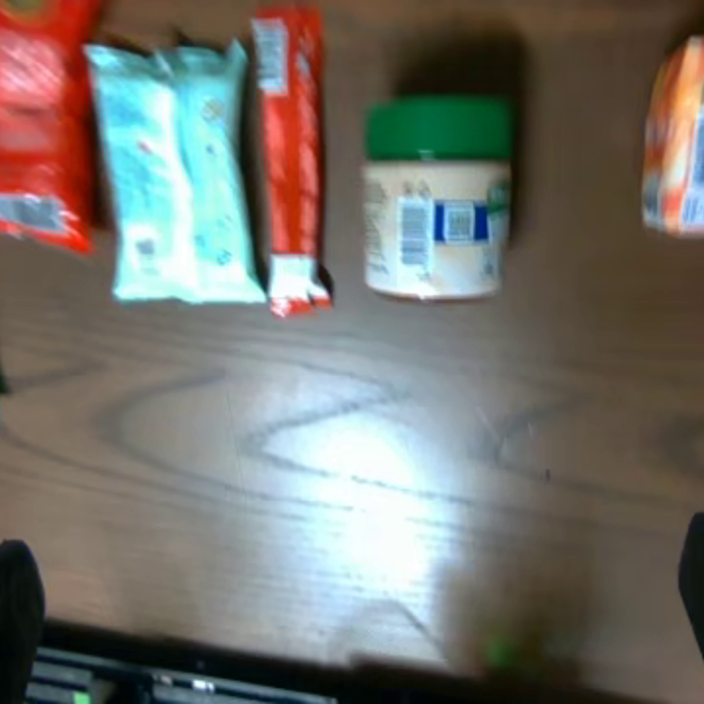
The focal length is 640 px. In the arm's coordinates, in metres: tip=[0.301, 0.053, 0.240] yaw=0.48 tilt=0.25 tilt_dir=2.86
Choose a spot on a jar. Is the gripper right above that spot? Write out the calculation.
Jar: pixel (439, 137)
Where the gripper would land: (435, 296)
Gap right in the picture ≈ 0.001 m
Gap up in the picture ≈ 0.076 m
Picture right, in the arm's axes = (cos(yaw), sin(yaw)) = (cos(0.48), sin(0.48)) = (0.887, 0.462)
Picture up, in the arm's axes = (-sin(yaw), cos(yaw)) = (-0.462, 0.887)
Move = gap right × picture right + gap up × picture up = 0.001 × (0.887, 0.462) + 0.076 × (-0.462, 0.887) = (-0.034, 0.068) m
Target = tip + move = (0.301, 0.053) + (-0.034, 0.068) = (0.267, 0.121) m
Distance to move = √((-0.034)² + 0.068²) = 0.076 m
Lined up (within 0.02 m)? 0.076 ≥ 0.02, so no
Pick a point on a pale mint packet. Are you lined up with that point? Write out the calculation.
Pale mint packet: pixel (169, 90)
Where the gripper would land: (435, 296)
Gap right in the picture ≈ -0.134 m
Gap up in the picture ≈ 0.102 m
Picture right, in the arm's axes = (cos(yaw), sin(yaw)) = (cos(0.48), sin(0.48)) = (0.887, 0.462)
Picture up, in the arm's axes = (-sin(yaw), cos(yaw)) = (-0.462, 0.887)
Move = gap right × picture right + gap up × picture up = -0.134 × (0.887, 0.462) + 0.102 × (-0.462, 0.887) = (-0.166, 0.029) m
Target = tip + move = (0.301, 0.053) + (-0.166, 0.029) = (0.135, 0.082) m
Distance to move = √((-0.166)² + 0.029²) = 0.169 m
Lined up (within 0.02 m)? 0.169 ≥ 0.02, so no
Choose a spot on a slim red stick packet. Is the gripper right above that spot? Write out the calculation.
Slim red stick packet: pixel (286, 40)
Where the gripper would land: (435, 296)
Gap right in the picture ≈ -0.077 m
Gap up in the picture ≈ 0.127 m
Picture right, in the arm's axes = (cos(yaw), sin(yaw)) = (cos(0.48), sin(0.48)) = (0.887, 0.462)
Picture up, in the arm's axes = (-sin(yaw), cos(yaw)) = (-0.462, 0.887)
Move = gap right × picture right + gap up × picture up = -0.077 × (0.887, 0.462) + 0.127 × (-0.462, 0.887) = (-0.127, 0.077) m
Target = tip + move = (0.301, 0.053) + (-0.127, 0.077) = (0.174, 0.130) m
Distance to move = √((-0.127)² + 0.077²) = 0.149 m
Lined up (within 0.02 m)? 0.149 ≥ 0.02, so no
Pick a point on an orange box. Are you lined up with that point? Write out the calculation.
Orange box: pixel (695, 124)
Where the gripper would land: (435, 296)
Gap right in the picture ≈ 0.102 m
Gap up in the picture ≈ 0.082 m
Picture right, in the arm's axes = (cos(yaw), sin(yaw)) = (cos(0.48), sin(0.48)) = (0.887, 0.462)
Picture up, in the arm's axes = (-sin(yaw), cos(yaw)) = (-0.462, 0.887)
Move = gap right × picture right + gap up × picture up = 0.102 × (0.887, 0.462) + 0.082 × (-0.462, 0.887) = (0.053, 0.120) m
Target = tip + move = (0.301, 0.053) + (0.053, 0.120) = (0.354, 0.173) m
Distance to move = √(0.053² + 0.120²) = 0.131 m
Lined up (within 0.02 m)? 0.131 ≥ 0.02, so no
